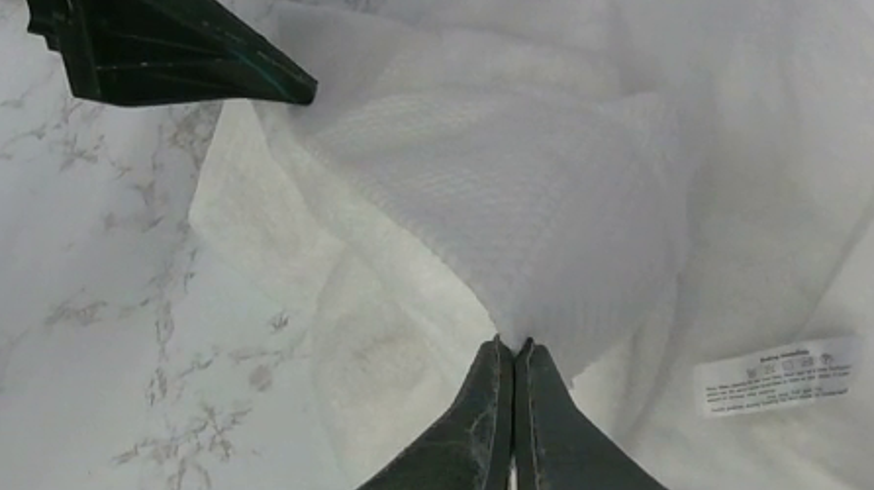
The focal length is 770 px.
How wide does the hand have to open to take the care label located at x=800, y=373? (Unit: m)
0.026 metres
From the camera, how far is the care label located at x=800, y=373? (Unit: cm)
34.6 centimetres
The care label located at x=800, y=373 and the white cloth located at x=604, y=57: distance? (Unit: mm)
179 millimetres
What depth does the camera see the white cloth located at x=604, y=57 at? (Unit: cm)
38.5 centimetres
